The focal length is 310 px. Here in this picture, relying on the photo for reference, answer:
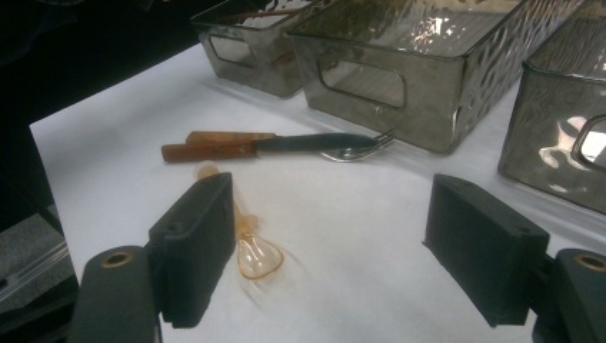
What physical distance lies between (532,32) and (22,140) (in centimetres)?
127.0

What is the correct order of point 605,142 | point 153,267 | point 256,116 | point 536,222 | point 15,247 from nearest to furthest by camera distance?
point 153,267, point 605,142, point 536,222, point 256,116, point 15,247

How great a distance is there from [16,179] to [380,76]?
1277 mm

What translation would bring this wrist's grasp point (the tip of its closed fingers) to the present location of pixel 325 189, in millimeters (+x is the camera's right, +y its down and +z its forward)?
(8, 7, 118)

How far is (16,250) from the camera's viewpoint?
3.926 feet

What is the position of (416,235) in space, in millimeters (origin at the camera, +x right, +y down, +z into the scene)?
(69, 38, 188)

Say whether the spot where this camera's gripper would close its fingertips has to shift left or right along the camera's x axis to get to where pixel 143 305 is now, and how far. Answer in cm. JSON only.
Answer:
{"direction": "left", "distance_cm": 3.6}

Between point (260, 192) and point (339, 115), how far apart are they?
0.340ft

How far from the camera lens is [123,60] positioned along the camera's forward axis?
2.921ft

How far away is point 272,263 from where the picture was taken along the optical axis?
19.6 centimetres

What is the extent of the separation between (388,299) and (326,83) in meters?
0.180

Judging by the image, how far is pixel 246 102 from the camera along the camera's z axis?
1.156 ft

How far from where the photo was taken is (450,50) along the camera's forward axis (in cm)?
32.8

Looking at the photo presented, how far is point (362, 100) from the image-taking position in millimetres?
248

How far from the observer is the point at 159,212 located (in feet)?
0.831

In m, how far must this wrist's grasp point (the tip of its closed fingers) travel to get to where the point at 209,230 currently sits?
0.048

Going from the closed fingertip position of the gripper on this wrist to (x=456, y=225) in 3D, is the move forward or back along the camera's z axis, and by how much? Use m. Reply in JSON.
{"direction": "back", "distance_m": 0.027}

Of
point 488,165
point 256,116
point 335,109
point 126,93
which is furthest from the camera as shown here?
point 126,93

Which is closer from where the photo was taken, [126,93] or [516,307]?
[516,307]

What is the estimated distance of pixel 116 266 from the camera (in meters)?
0.063

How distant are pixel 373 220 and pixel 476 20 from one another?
31.0 cm

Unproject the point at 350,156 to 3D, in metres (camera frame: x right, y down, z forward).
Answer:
(0.038, -0.012, 0.247)

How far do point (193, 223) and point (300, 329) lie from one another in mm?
120

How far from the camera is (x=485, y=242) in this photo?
7.4 cm

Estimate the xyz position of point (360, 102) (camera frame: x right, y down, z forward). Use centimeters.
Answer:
(4.7, -5.6, 25.1)

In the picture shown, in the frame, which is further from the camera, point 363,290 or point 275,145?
point 275,145

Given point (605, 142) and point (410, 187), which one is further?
point (410, 187)
